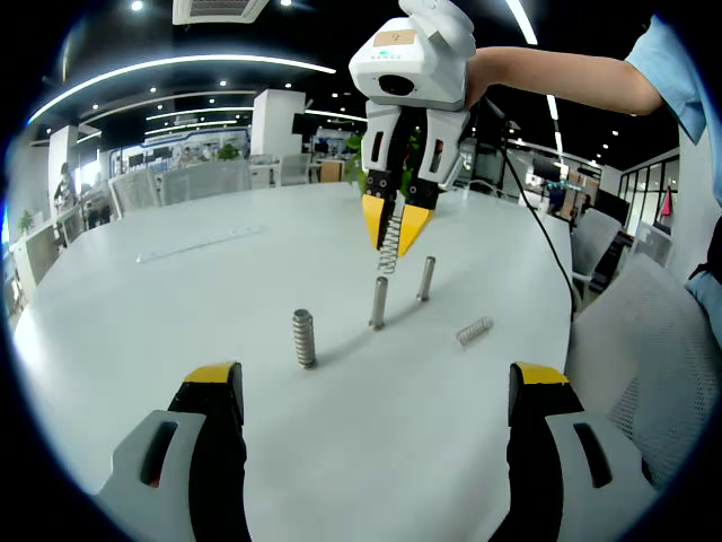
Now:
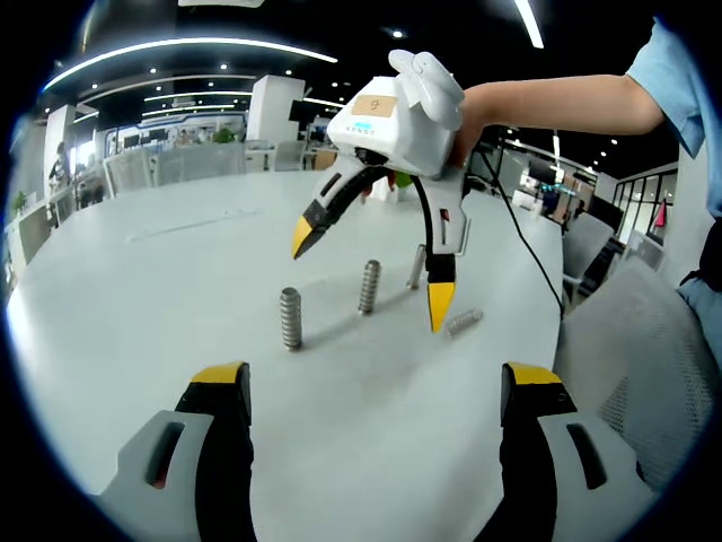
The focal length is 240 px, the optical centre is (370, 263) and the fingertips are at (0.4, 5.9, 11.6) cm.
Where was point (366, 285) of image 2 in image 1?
[376, 300]
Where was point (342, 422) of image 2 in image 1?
[355, 435]
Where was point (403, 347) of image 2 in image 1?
[414, 359]
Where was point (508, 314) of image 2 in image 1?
[517, 319]
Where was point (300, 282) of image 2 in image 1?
[312, 301]
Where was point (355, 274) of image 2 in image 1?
[366, 291]
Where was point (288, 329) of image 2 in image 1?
[301, 348]
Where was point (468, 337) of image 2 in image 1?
[479, 346]
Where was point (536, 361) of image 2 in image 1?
[545, 363]
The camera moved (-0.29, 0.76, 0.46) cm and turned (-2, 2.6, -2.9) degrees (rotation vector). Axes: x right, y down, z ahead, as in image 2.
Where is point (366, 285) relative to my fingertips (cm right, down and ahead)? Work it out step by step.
In image 1: (376, 300)
Lens distortion: small
Corrected for the turn = (376, 300) rotated by (2, -2.6, 2.9) degrees = (363, 291)
Parallax in y = 291 − 285 = 6 px, too small to triangulate
Depth ≈ 22.7 cm
Right of the camera = (x − centre x) × depth / focal length = (366 − 370) × 22.7 / 240 = -0.4 cm
Down from the camera = (y − centre y) × depth / focal length = (285 − 263) × 22.7 / 240 = 2.1 cm
From the fingertips = (right, down, depth) − fingertips = (-0.4, 2.1, 22.7) − (0.4, 5.9, 11.6) = (-0.8, -3.8, 11.1) cm
Would the fingertips close on that exact spot? no
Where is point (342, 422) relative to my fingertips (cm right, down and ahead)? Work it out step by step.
In image 1: (355, 435)
Lens distortion: too large to triangulate
Depth ≈ 13.4 cm
Right of the camera ≈ -1.9 cm
Down from the camera ≈ 10.7 cm
From the fingertips = (right, down, depth) − fingertips = (-1.9, 10.7, 13.4) − (0.4, 5.9, 11.6) = (-2.3, 4.8, 1.8) cm
Would the fingertips close on that exact spot? no
